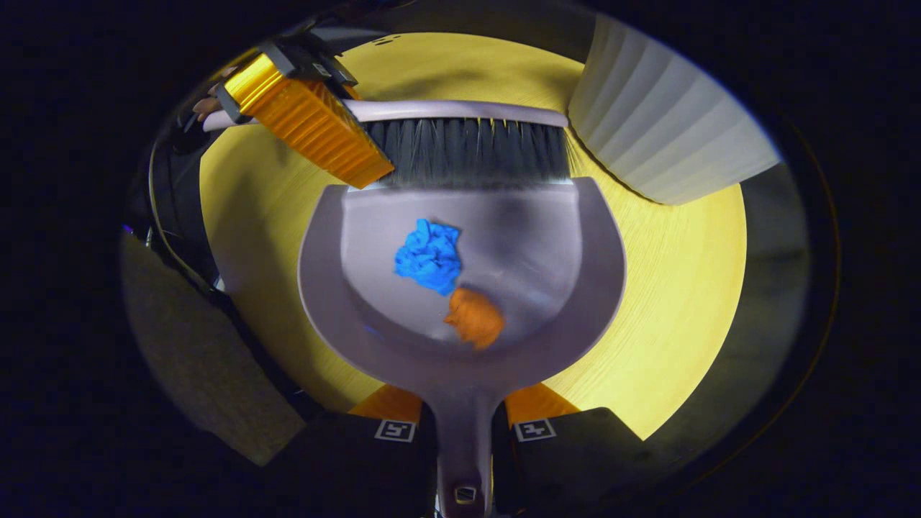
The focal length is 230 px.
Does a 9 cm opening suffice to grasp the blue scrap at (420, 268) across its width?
yes

